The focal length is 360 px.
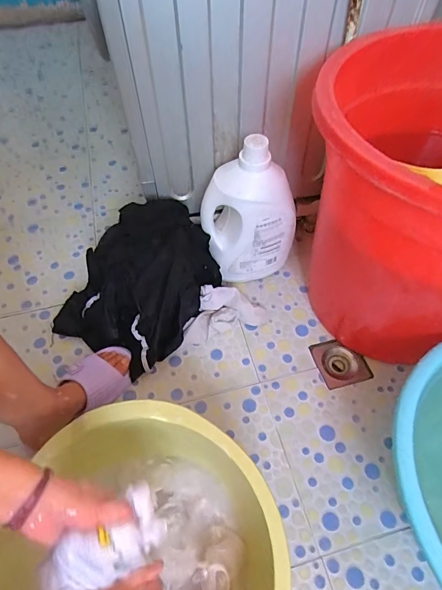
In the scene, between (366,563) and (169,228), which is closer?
(366,563)

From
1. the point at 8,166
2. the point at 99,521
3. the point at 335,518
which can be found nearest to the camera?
the point at 99,521

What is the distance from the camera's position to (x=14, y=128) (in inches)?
49.11

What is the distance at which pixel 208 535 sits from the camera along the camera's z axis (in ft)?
1.788

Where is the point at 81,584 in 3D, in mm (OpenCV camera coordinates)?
(-147, 304, 380)

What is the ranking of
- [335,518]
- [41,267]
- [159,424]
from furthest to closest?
[41,267] > [335,518] > [159,424]

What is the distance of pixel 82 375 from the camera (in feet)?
2.282

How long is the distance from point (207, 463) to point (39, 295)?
1.917 ft

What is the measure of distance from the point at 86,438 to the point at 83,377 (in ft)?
0.605

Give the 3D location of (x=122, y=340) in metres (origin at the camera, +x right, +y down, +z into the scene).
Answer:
(-0.208, 0.095, 0.765)

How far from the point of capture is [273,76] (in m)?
0.675

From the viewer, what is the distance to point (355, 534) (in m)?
0.585

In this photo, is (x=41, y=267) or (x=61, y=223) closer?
(x=41, y=267)

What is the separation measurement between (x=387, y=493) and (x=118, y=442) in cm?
46.1

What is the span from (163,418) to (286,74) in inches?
25.25

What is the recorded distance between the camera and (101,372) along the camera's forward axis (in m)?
0.707

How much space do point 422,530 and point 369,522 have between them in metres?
0.159

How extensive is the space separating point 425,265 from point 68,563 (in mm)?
532

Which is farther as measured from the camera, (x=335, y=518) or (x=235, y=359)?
(x=235, y=359)

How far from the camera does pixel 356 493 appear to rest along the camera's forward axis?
0.621 m

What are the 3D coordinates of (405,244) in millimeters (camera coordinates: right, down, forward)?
(236, -65, 463)

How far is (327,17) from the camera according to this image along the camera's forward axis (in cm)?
60.7

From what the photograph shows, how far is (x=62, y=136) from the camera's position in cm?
134.9
